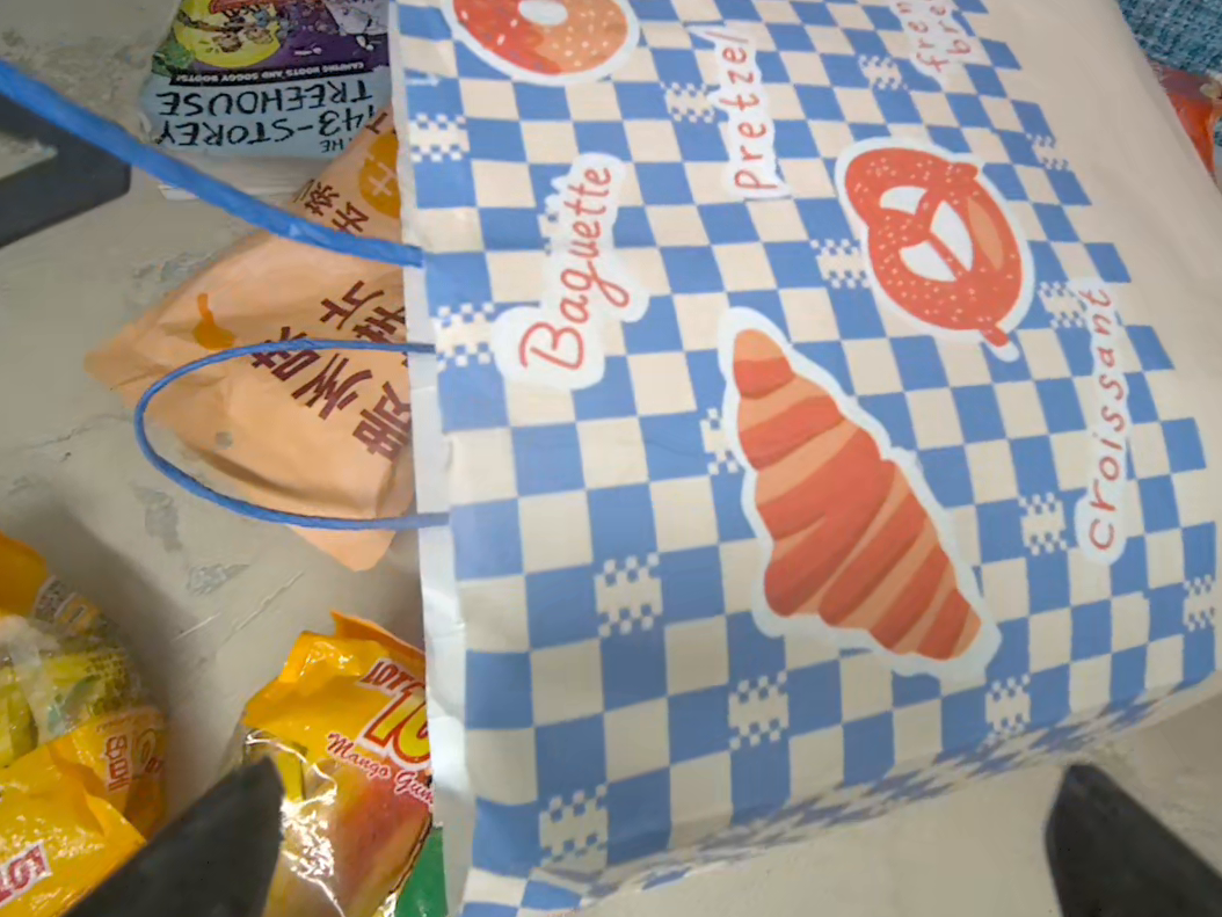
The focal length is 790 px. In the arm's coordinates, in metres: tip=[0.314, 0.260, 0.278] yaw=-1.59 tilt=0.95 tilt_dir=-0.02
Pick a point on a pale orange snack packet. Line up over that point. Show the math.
Pale orange snack packet: at (295, 421)
Going straight down, the gripper lands at: (653, 819)
Error right in the image ~ -0.157 m
Error up in the image ~ 0.145 m
Image right, in the arm's axes = (cos(yaw), sin(yaw)) = (cos(-1.59), sin(-1.59)) = (-0.019, -1.000)
Image up, in the arm's axes = (-sin(yaw), cos(yaw)) = (1.000, -0.019)
Move = error right * image right + error up * image up = -0.157 * (-0.019, -1.000) + 0.145 * (1.000, -0.019) = (0.148, 0.154) m
Target = tip + move = (0.314, 0.260) + (0.148, 0.154) = (0.462, 0.414) m
Distance to move = sqrt(0.148**2 + 0.154**2) = 0.214 m
Already lined up (within 0.02 m)? 0.214 >= 0.02, so no
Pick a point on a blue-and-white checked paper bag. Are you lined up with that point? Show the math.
Blue-and-white checked paper bag: at (897, 459)
Going straight down, the gripper lands at: (653, 819)
Error right in the image ~ 0.053 m
Error up in the image ~ 0.065 m
Image right, in the arm's axes = (cos(yaw), sin(yaw)) = (cos(-1.59), sin(-1.59)) = (-0.019, -1.000)
Image up, in the arm's axes = (-sin(yaw), cos(yaw)) = (1.000, -0.019)
Move = error right * image right + error up * image up = 0.053 * (-0.019, -1.000) + 0.065 * (1.000, -0.019) = (0.064, -0.054) m
Target = tip + move = (0.314, 0.260) + (0.064, -0.054) = (0.378, 0.206) m
Distance to move = sqrt(0.064**2 + (-0.054)**2) = 0.084 m
Lined up (within 0.02 m)? 0.084 >= 0.02, so no
